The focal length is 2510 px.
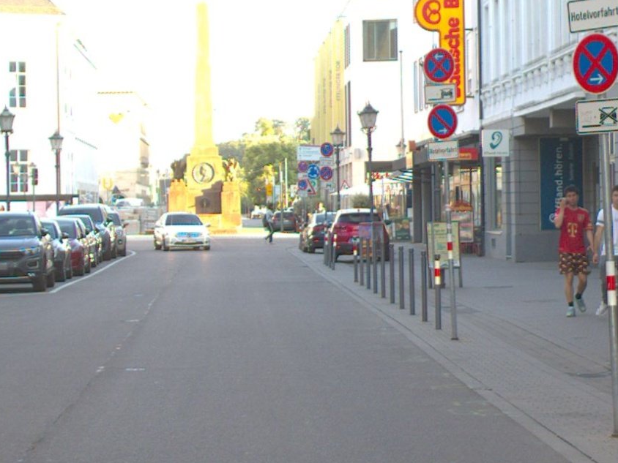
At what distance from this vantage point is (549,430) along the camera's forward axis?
689 inches

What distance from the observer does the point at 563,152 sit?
2592 inches

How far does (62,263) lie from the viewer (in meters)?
47.9

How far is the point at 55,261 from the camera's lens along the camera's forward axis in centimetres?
4797
